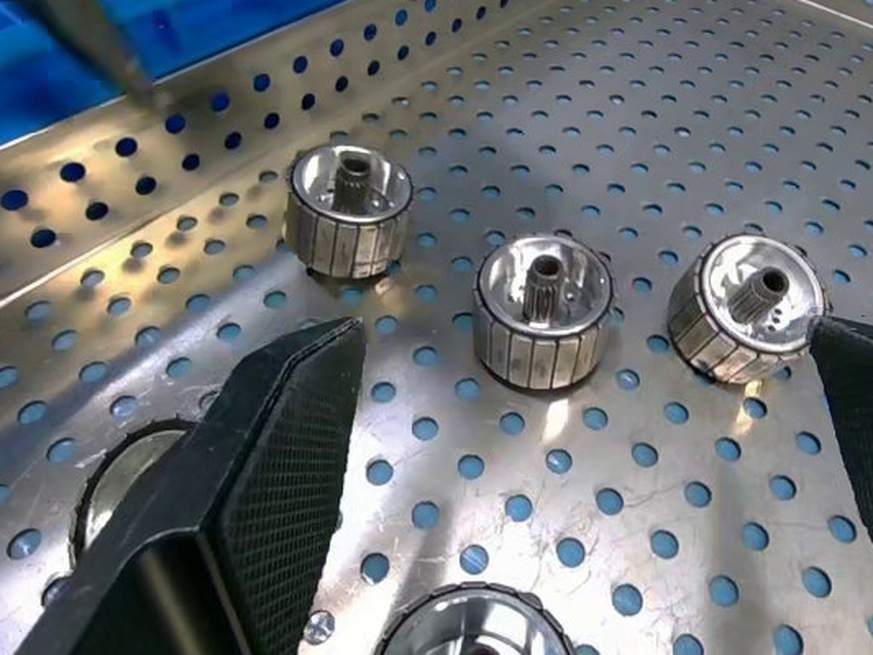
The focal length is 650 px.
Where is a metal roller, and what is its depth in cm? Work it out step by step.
Location: (350, 194)
Opposite edges: (288, 207), (407, 217)
Span in the image = sqrt((407 - 288)^2 + (217 - 207)^2) = 119 px
True span ≈ 3.2 cm
Distance from the camera = focal length * true span / span in the image = 650 * 3.2 / 119 = 17.5 cm
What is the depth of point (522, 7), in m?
0.295
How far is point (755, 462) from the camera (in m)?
0.163
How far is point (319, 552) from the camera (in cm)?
7.8
